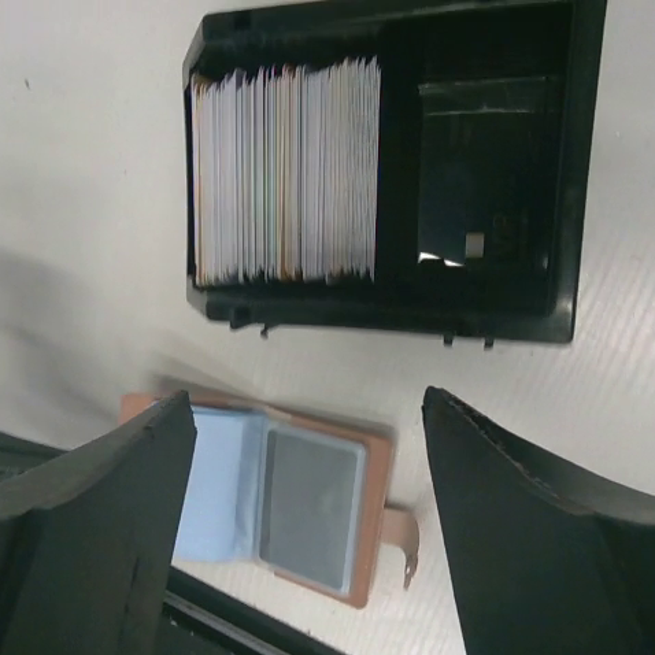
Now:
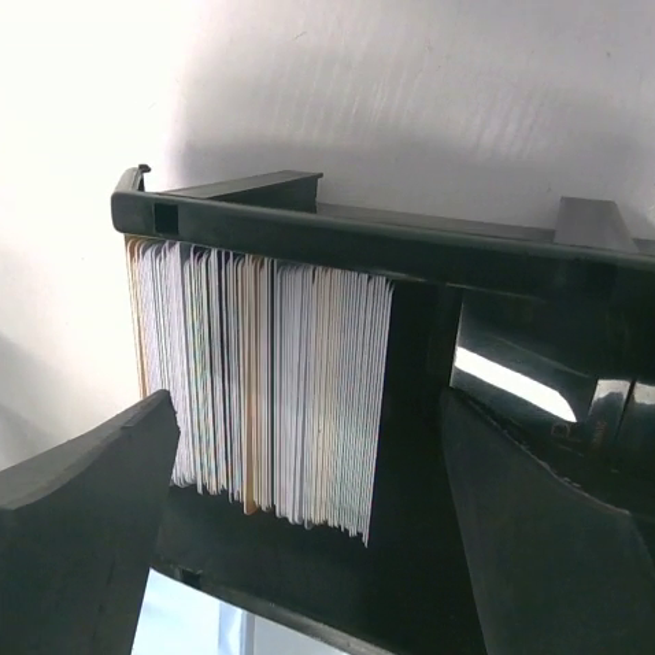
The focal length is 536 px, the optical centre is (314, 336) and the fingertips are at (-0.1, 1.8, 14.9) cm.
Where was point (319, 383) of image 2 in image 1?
[334, 155]
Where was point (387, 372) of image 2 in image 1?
[380, 126]
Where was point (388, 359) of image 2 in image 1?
[380, 116]
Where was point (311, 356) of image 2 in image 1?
[328, 135]
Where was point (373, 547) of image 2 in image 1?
[381, 273]
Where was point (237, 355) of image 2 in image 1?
[275, 151]
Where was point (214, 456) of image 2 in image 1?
[254, 239]
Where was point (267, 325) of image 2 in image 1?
[297, 120]
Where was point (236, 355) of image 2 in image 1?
[274, 151]
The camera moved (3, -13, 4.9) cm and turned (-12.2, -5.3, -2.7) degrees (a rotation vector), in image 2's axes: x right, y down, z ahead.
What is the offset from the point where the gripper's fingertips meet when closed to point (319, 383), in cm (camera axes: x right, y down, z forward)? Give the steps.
In image 1: (334, 155)
Lens distortion: small
With the camera's turn undone = (334, 155) rotated by (12.2, 5.3, 2.7) degrees = (401, 16)
Shift in y = 16 - 383 = -367 px
Pixels from centre = 16 - 336 = -320 px
Depth = (focal length * move down - pixels from centre * move ahead) / shift = (536 * (-13) - (-320) * 4.9) / (-367) = (-6968 - (-1568)) / (-367) = -5400 / (-367) = 14.7 cm
Right of the camera = (x - centre x) * depth / focal length = (319 - 314) * 14.7 / 536 = 0.1 cm
Down from the camera = (y - centre y) * depth / focal length = (383 - 336) * 14.7 / 536 = 1.3 cm
From the fingertips = (right, down, depth) - fingertips = (0.1, 1.3, 14.7) - (-0.1, 1.8, 14.9) = (0.2, -0.5, -0.2) cm
Between the fingers? yes
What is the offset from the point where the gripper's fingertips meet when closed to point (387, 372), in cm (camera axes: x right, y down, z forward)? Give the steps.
In image 1: (380, 126)
Lens distortion: small
With the camera's turn undone = (380, 126) rotated by (12.2, 5.3, 2.7) degrees = (456, -20)
Shift in y = -20 - 372 = -392 px
Pixels from centre = -20 - 336 = -356 px
Depth = (focal length * move down - pixels from centre * move ahead) / shift = (536 * (-13) - (-356) * 4.9) / (-392) = (-6968 - (-1744.4)) / (-392) = -5223.6 / (-392) = 13.3 cm
Right of the camera = (x - centre x) * depth / focal length = (387 - 314) * 13.3 / 536 = 1.8 cm
Down from the camera = (y - centre y) * depth / focal length = (372 - 336) * 13.3 / 536 = 0.9 cm
From the fingertips = (right, down, depth) - fingertips = (1.8, 0.9, 13.3) - (-0.1, 1.8, 14.9) = (1.9, -0.9, -1.6) cm
Between the fingers? no
